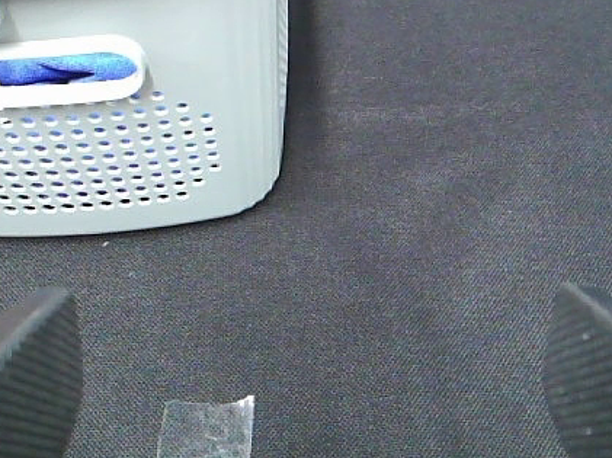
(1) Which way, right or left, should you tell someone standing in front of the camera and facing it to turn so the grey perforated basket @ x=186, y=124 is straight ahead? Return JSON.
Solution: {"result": "right"}
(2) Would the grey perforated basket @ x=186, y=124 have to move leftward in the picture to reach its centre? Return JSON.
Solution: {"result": "no"}
